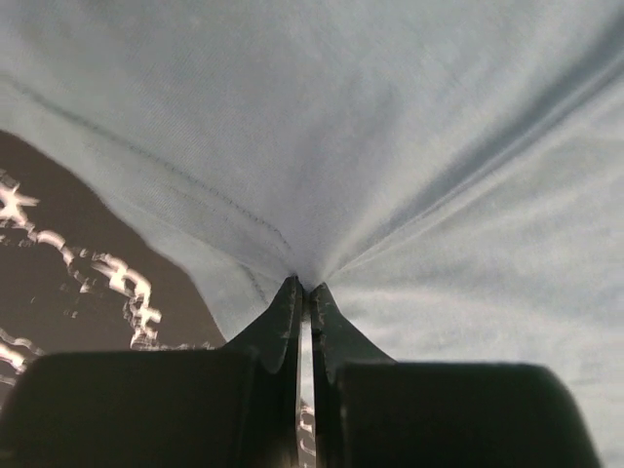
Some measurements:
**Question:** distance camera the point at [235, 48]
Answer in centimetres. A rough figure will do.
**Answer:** 11

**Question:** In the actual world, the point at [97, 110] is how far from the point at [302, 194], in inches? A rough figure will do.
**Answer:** 3

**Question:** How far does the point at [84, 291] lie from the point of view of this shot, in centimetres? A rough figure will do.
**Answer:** 17

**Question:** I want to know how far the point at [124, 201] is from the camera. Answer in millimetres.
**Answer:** 142

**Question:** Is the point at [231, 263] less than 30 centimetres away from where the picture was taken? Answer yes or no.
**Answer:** yes

